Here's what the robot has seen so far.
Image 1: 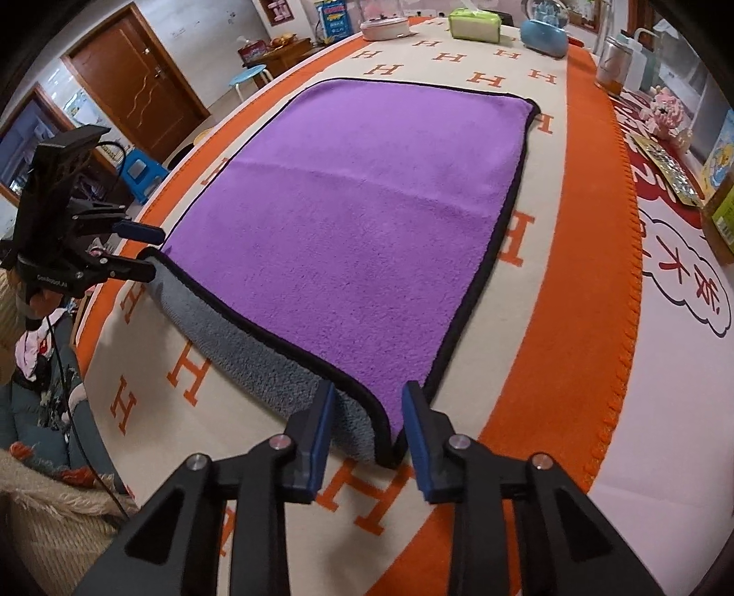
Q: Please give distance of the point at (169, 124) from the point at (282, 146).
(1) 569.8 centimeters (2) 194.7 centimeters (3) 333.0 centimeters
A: (3)
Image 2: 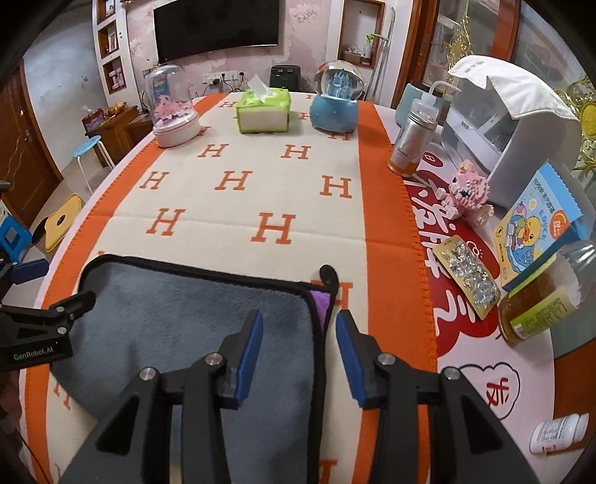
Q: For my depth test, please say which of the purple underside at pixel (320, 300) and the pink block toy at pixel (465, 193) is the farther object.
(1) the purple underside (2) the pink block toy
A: (2)
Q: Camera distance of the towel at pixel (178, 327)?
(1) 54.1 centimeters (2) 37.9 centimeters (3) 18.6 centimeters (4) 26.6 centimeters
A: (3)
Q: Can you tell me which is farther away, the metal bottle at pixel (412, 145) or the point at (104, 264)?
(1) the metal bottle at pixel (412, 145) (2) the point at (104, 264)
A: (1)
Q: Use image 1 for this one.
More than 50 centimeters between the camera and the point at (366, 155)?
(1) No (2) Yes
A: (1)
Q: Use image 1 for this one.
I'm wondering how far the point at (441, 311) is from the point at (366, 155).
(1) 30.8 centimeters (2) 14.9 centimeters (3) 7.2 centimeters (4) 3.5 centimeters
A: (2)
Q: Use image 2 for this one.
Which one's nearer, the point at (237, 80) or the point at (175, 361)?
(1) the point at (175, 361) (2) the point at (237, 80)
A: (1)
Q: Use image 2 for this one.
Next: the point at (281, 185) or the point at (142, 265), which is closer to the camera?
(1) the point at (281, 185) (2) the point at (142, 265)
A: (2)
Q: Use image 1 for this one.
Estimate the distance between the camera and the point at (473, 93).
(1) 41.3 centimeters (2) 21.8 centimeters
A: (2)
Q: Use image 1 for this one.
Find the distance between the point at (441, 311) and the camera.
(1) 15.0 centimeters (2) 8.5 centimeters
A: (1)
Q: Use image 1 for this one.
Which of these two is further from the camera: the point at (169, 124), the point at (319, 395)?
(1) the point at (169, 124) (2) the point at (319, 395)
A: (1)
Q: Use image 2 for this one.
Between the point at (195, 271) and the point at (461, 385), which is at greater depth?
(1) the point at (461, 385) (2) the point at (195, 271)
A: (2)
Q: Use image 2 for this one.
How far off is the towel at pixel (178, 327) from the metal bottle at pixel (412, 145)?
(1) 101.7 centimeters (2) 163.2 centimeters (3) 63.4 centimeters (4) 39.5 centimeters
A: (4)
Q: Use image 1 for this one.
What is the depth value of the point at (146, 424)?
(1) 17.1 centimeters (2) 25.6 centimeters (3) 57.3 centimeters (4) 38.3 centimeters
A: (1)
